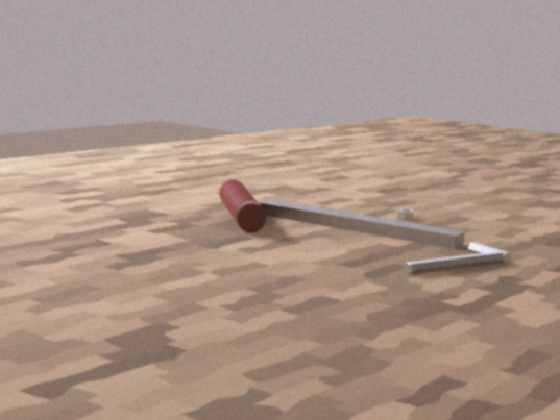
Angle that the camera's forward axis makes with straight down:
79 deg
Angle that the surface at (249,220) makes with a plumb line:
0 deg
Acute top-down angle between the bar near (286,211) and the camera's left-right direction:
32 deg
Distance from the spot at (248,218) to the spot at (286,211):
0.052 metres
